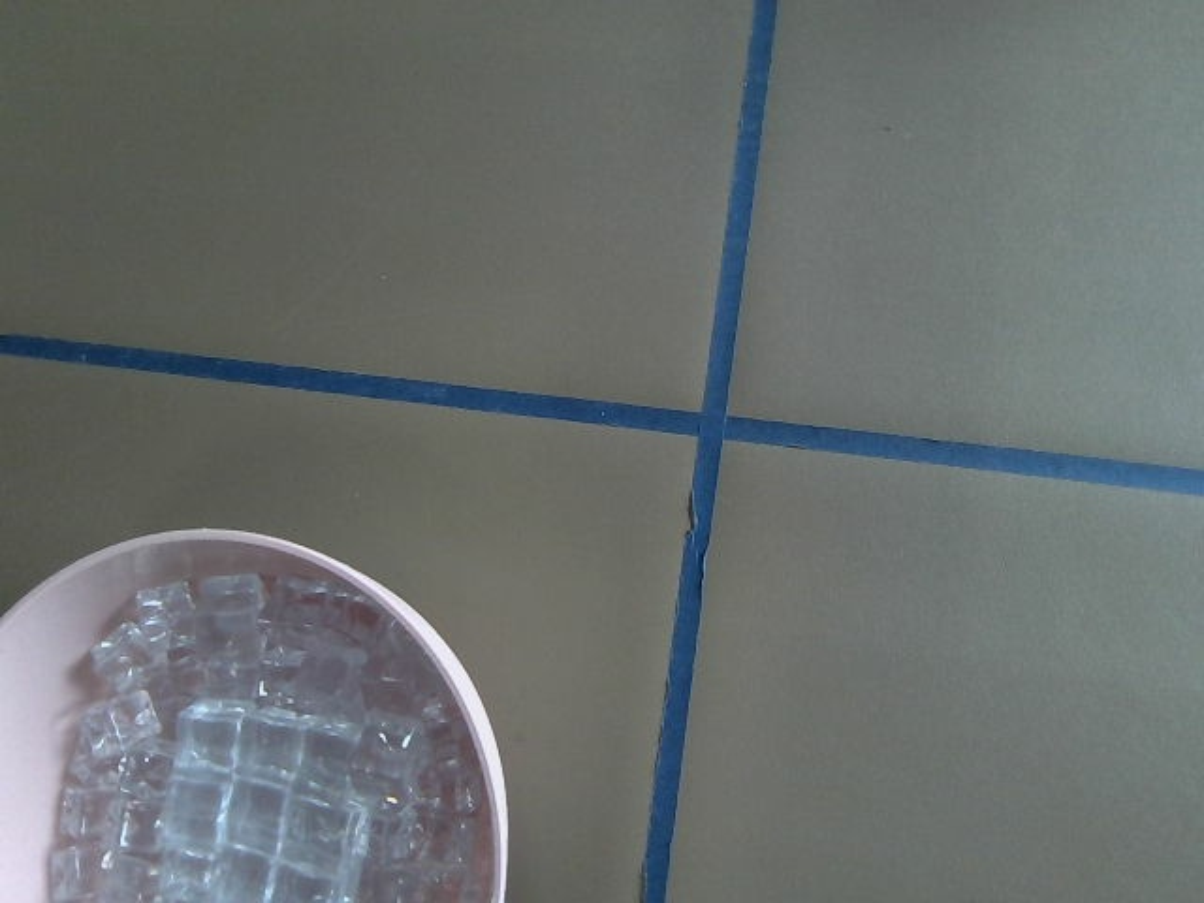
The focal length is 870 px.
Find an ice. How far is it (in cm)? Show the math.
Pixel: (89, 807)
Edge pixels: (87, 838), (90, 789)
Apparent size = sqrt((90 - 87)**2 + (838 - 789)**2) = 49 px
Real size ~ 1.8 cm
Distance = focal length * real size / apparent size = 870 * 1.8 / 49 = 32.0 cm
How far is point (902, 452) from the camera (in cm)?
35.9
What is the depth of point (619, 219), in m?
0.381
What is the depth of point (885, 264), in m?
0.366
